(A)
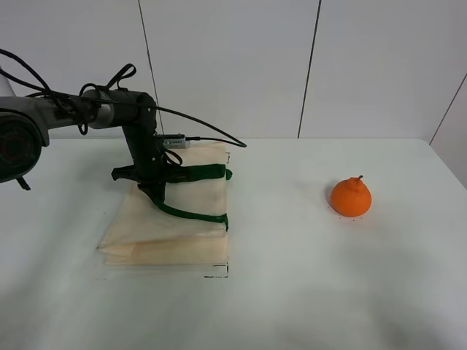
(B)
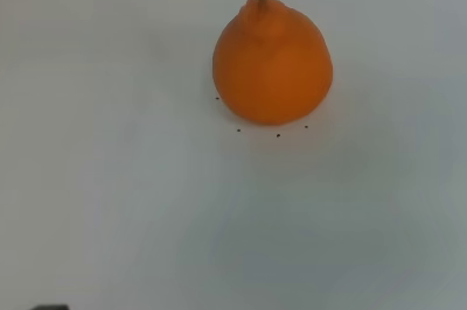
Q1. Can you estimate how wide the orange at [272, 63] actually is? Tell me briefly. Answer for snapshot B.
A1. I'd estimate 8.2 centimeters.

